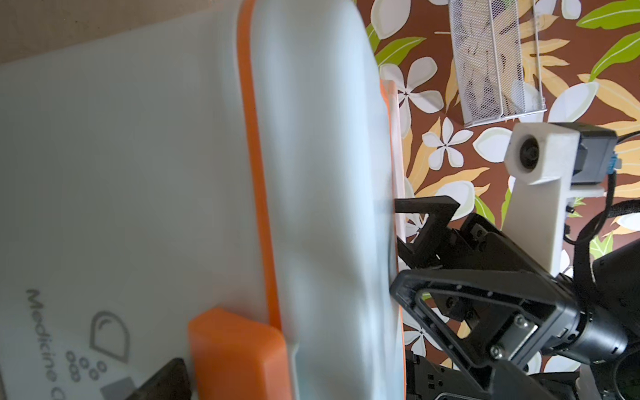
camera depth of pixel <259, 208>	7.9 cm
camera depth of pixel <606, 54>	51.2 cm
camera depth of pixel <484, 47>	56.8 cm
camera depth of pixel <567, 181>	16.7 cm
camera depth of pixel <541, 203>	18.2 cm
